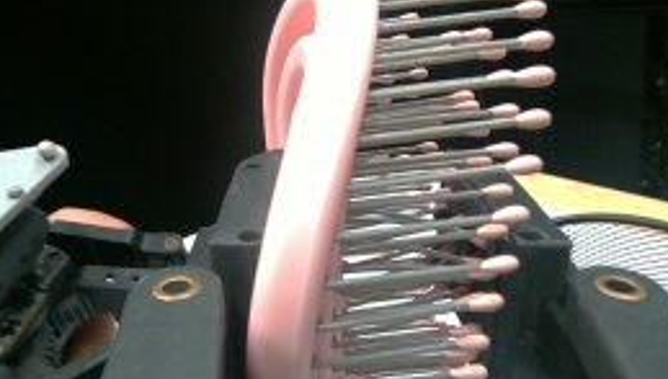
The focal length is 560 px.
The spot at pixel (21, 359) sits 0.197 m from the camera.
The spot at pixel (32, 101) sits 1.034 m from the camera.
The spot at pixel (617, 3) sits 1.095 m from the camera.
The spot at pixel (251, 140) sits 1.318 m from the camera.
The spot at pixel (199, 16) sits 1.166 m from the camera.
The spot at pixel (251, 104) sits 1.291 m from the camera.
